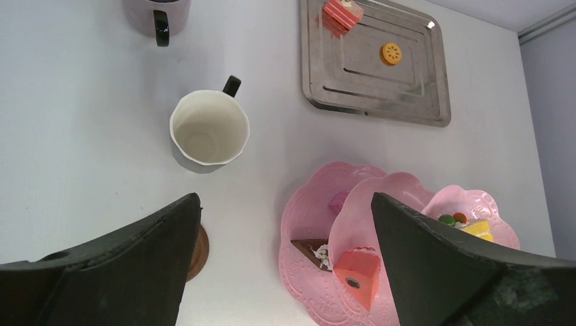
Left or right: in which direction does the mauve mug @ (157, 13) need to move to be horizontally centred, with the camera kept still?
right
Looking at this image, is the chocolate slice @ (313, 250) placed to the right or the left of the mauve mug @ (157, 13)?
right
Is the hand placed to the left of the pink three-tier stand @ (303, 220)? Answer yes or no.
yes
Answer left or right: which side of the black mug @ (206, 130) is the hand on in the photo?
right
